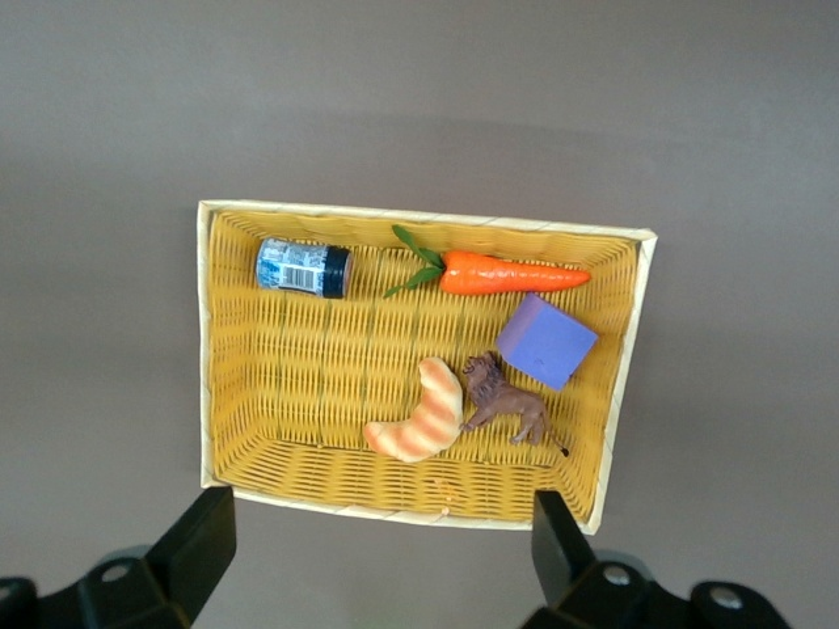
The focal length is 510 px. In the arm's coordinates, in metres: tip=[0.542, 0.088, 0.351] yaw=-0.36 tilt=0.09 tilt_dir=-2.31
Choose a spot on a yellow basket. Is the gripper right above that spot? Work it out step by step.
Yellow basket: pixel (302, 367)
Going straight down, the gripper lands at: (420, 306)
Error right in the image ≈ -0.123 m
Error up in the image ≈ -0.063 m
Image right, in the arm's axes = (cos(yaw), sin(yaw)) = (cos(-0.36), sin(-0.36)) = (0.936, -0.352)
Image up, in the arm's axes = (-sin(yaw), cos(yaw)) = (0.352, 0.936)
Move = error right · image right + error up · image up = -0.123 · (0.936, -0.352) + (-0.063) · (0.352, 0.936) = (-0.137, -0.016) m
Goal = tip + move = (0.542, 0.088) + (-0.137, -0.016) = (0.405, 0.072) m
Length of the move = √((-0.137)² + (-0.016)²) = 0.138 m
Lined up (within 0.02 m)? 0.138 ≥ 0.02, so no
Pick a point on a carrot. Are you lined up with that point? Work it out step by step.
Carrot: pixel (464, 271)
Going straight down, the gripper lands at: (420, 306)
Error right in the image ≈ 0.040 m
Error up in the image ≈ 0.038 m
Image right, in the arm's axes = (cos(yaw), sin(yaw)) = (cos(-0.36), sin(-0.36)) = (0.936, -0.352)
Image up, in the arm's axes = (-sin(yaw), cos(yaw)) = (0.352, 0.936)
Move = error right · image right + error up · image up = 0.040 · (0.936, -0.352) + 0.038 · (0.352, 0.936) = (0.051, 0.021) m
Goal = tip + move = (0.542, 0.088) + (0.051, 0.021) = (0.593, 0.109) m
Length of the move = √(0.051² + 0.021²) = 0.055 m
Lined up (within 0.02 m)? 0.055 ≥ 0.02, so no
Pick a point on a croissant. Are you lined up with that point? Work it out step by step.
Croissant: pixel (412, 439)
Going straight down, the gripper lands at: (420, 306)
Error right in the image ≈ -0.009 m
Error up in the image ≈ -0.126 m
Image right, in the arm's axes = (cos(yaw), sin(yaw)) = (cos(-0.36), sin(-0.36)) = (0.936, -0.352)
Image up, in the arm's axes = (-sin(yaw), cos(yaw)) = (0.352, 0.936)
Move = error right · image right + error up · image up = -0.009 · (0.936, -0.352) + (-0.126) · (0.352, 0.936) = (-0.053, -0.115) m
Goal = tip + move = (0.542, 0.088) + (-0.053, -0.115) = (0.489, -0.027) m
Length of the move = √((-0.053)² + (-0.115)²) = 0.127 m
Lined up (within 0.02 m)? 0.127 ≥ 0.02, so no
